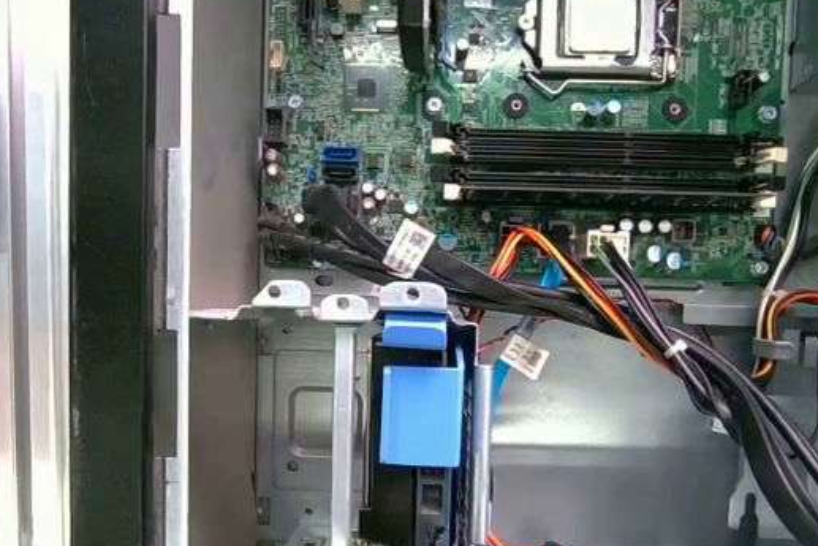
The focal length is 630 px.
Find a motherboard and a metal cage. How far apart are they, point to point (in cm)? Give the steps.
Motherboard: at (600, 132), depth ~ 28.9 cm
Metal cage: at (296, 296), depth ~ 16.2 cm
Offset in the image plane ~ 14.6 cm
Depth offset = 28.9 - 16.2 = 12.7 cm
Distance = sqrt(offset in the image plane**2 + depth offset**2) = sqrt(14.6**2 + 12.7**2) = 19.4 cm
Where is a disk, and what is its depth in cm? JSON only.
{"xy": [418, 407], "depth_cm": 16.3}
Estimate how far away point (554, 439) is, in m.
0.321
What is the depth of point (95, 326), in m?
0.147
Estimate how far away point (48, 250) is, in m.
0.323
